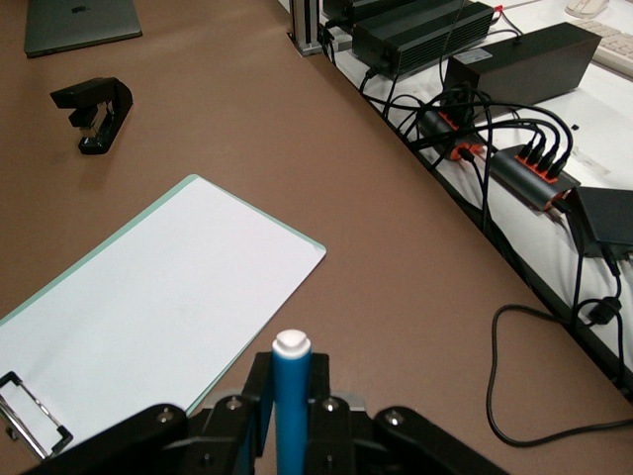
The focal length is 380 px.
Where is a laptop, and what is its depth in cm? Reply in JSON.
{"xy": [60, 25], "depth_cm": 77.5}
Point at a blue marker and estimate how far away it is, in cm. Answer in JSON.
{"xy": [291, 345], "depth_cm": 14.3}
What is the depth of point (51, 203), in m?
0.48
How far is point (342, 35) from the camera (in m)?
0.75
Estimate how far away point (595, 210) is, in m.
0.43
